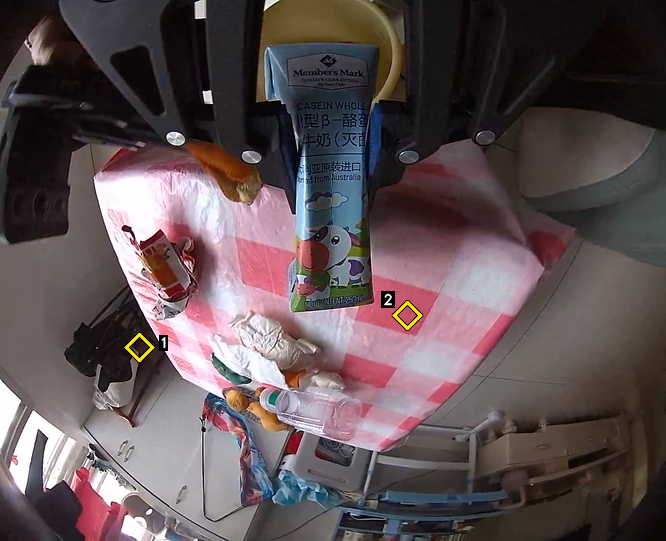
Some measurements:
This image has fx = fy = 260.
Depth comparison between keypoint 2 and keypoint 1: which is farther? Keypoint 1.
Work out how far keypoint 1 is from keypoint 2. Around 143.0 centimeters.
